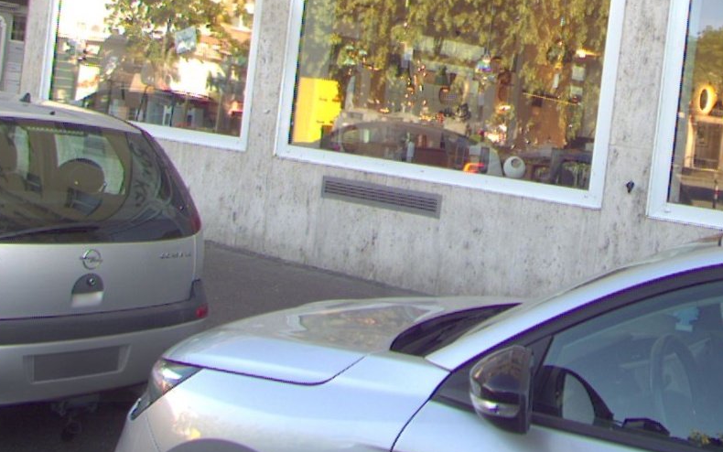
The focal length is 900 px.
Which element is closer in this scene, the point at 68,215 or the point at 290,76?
the point at 68,215

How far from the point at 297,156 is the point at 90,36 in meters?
3.95

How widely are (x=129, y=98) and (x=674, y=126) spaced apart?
7430 mm

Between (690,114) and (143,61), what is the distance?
6306 mm

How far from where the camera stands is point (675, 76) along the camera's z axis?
240 inches

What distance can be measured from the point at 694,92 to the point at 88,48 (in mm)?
7130

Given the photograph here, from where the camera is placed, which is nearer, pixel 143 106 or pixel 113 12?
pixel 143 106

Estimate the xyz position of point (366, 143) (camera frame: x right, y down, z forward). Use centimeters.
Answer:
(7, -84, 953)

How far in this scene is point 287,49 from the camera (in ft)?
27.4

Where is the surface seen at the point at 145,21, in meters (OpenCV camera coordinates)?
(-2.64, -2.46, 11.51)

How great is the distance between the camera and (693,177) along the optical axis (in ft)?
20.3

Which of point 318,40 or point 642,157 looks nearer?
point 642,157

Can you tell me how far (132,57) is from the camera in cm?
1050

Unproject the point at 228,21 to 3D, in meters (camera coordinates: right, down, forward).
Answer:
(-2.29, -3.44, 15.99)

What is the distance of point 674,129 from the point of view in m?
6.11

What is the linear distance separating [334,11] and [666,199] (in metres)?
3.88

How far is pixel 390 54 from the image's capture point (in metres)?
20.1

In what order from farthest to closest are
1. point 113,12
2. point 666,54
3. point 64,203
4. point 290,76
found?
point 113,12
point 290,76
point 666,54
point 64,203

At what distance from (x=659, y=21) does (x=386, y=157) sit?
271cm

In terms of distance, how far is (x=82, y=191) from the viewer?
407cm

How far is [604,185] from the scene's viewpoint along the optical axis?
21.2ft

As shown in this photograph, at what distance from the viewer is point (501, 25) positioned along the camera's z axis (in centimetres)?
2139

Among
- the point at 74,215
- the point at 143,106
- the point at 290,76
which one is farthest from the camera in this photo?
the point at 143,106
